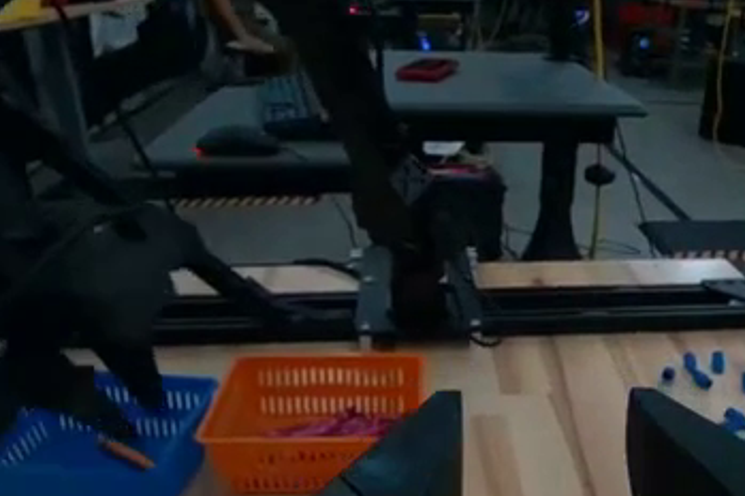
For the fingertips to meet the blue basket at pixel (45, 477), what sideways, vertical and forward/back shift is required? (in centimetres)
Shift 28.7 centimeters left, 20.7 centimeters down and 27.8 centimeters forward.
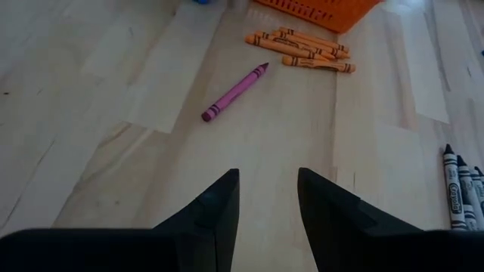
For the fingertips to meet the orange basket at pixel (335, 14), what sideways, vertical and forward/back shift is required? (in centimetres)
Shift 9.3 centimeters right, 8.8 centimeters up and 21.2 centimeters forward.
